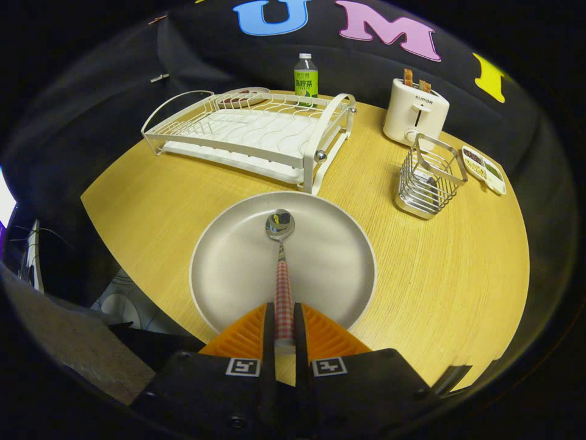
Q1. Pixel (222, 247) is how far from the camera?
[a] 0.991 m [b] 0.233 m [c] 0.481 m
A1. b

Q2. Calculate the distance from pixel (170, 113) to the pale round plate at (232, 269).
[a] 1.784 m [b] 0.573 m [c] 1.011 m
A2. c

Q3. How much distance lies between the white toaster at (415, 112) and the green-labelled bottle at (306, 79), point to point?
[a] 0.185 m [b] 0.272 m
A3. b

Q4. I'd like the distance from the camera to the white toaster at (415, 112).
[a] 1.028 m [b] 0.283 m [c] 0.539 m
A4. b

